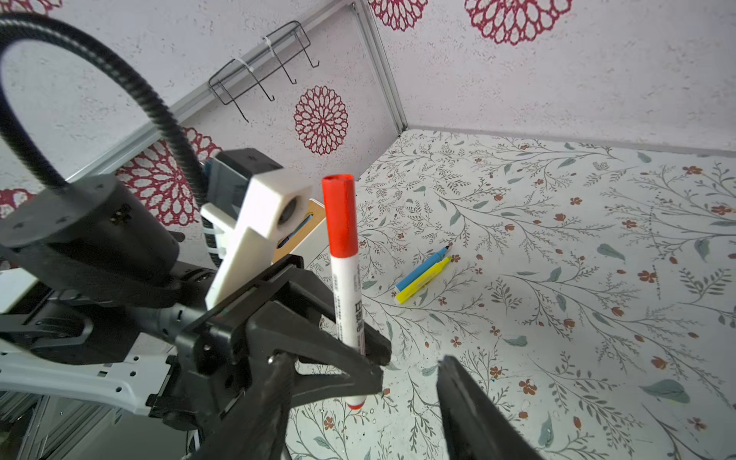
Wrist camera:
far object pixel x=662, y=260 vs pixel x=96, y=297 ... pixel x=662, y=260
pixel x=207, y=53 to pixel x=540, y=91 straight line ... 0.690 meters
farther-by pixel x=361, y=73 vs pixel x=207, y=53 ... 0.225 meters
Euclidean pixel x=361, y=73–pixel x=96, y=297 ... 0.769 meters
